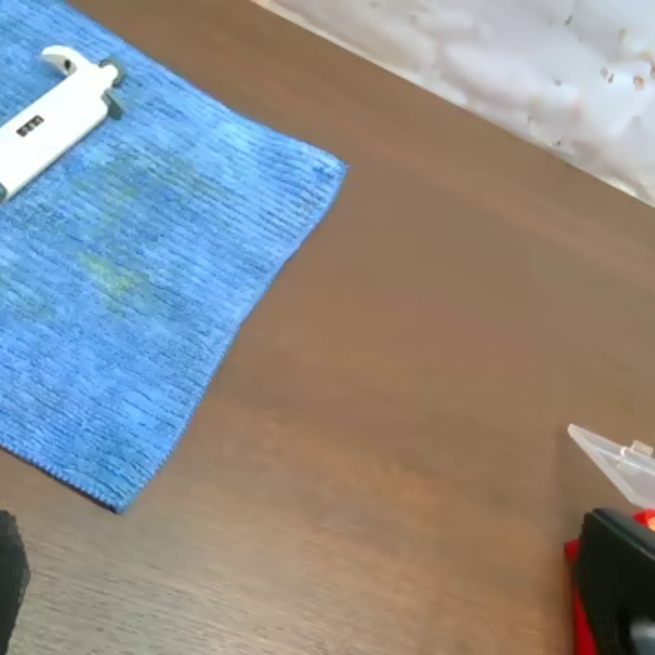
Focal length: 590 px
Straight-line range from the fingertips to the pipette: 31.7 centimetres.
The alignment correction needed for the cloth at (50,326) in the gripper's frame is 13.5 centimetres to the left and 6.0 centimetres down.
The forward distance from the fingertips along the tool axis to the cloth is 19.4 centimetres.
